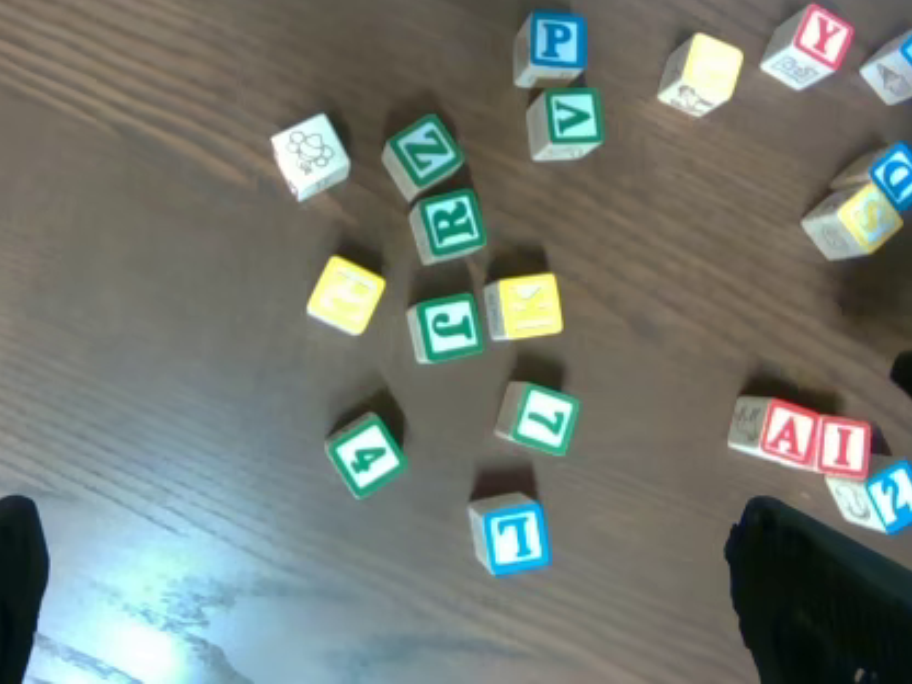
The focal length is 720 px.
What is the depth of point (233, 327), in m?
0.372
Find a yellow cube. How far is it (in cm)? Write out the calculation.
Position in the image: (349, 288)
Opposite edges: (331, 326), (359, 268)
Size in pixels = √((359 - 331)² + (326 - 268)²) = 64 px
Physical size ≈ 3.1 cm
Distance from the camera = focal length · physical size / size in pixels = 720 · 3.1 / 64 = 34.9 cm
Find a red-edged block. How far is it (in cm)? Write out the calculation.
Position in the image: (847, 432)
Opposite edges: (842, 475), (847, 419)
Size in pixels = √((847 - 842)² + (475 - 419)²) = 56 px
Physical size ≈ 3.0 cm
Distance from the camera = focal length · physical size / size in pixels = 720 · 3.0 / 56 = 38.6 cm
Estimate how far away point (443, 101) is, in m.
0.397
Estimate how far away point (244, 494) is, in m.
0.364
